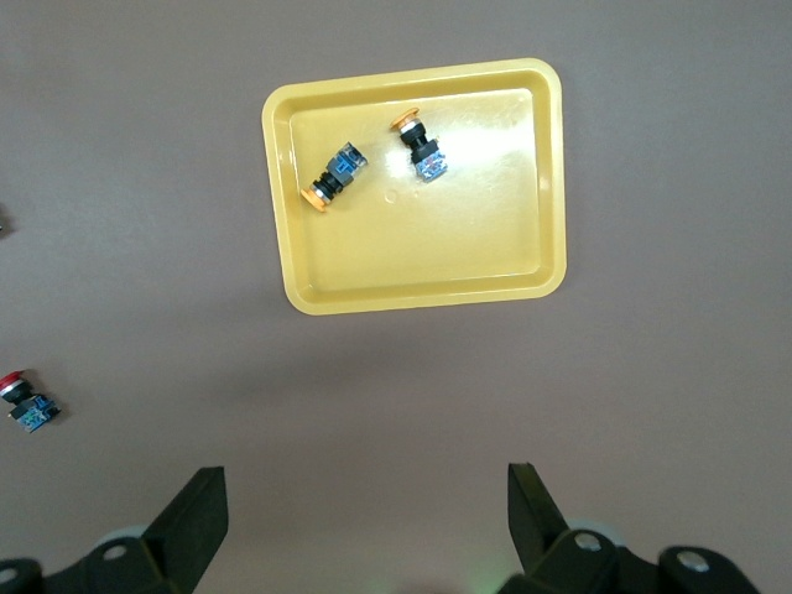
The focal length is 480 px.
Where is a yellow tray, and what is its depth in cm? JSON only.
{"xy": [474, 235], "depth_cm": 57.6}
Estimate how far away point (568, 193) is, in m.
0.558
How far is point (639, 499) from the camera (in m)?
0.628
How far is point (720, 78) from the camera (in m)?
0.523
